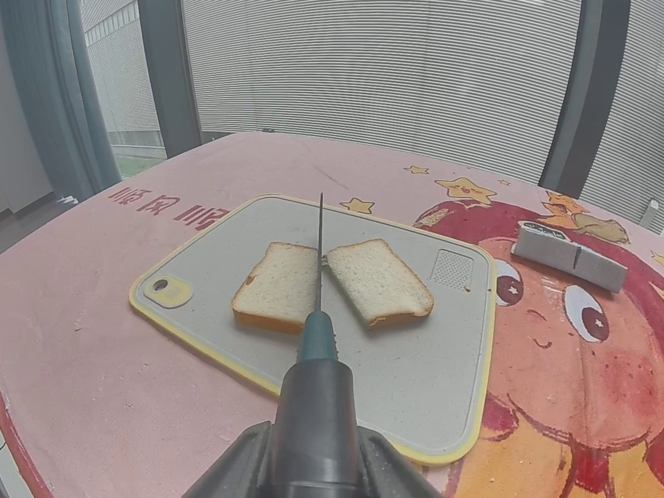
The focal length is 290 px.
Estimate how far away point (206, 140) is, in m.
1.256
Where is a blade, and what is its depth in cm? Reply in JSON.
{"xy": [319, 254], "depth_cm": 21.1}
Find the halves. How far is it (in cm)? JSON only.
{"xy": [278, 286], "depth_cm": 19.2}
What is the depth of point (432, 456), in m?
0.118
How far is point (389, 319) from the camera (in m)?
0.174
